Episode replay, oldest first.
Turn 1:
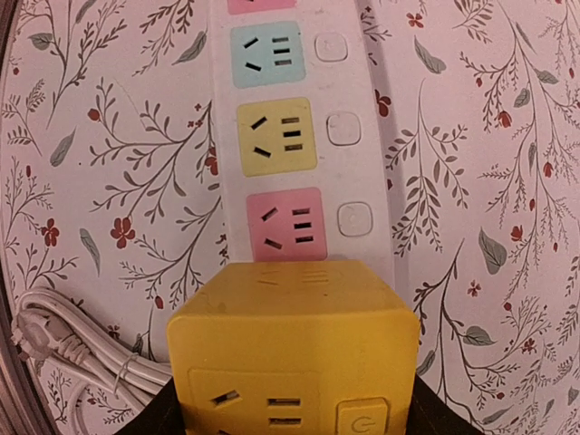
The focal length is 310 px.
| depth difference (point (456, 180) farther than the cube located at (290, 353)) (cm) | 11 |
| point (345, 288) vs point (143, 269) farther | point (143, 269) |
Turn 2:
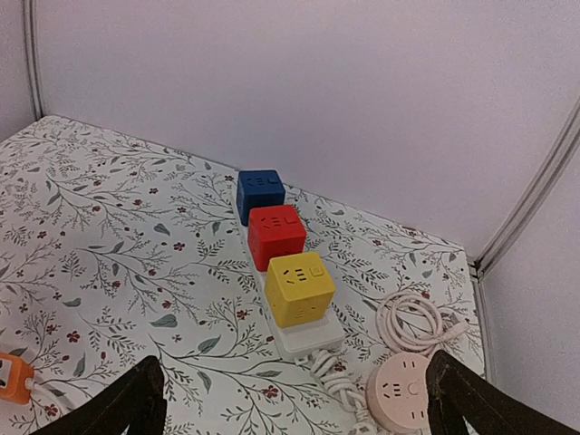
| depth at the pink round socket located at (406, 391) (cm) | 30 |
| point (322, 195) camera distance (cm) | 60 |
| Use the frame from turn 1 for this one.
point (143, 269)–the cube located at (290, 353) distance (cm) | 14 |
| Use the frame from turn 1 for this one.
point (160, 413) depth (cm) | 6 |
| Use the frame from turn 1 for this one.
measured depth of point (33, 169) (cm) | 16 |
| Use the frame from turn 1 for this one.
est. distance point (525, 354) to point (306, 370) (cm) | 23 |
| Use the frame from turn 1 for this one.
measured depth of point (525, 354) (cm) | 18 |
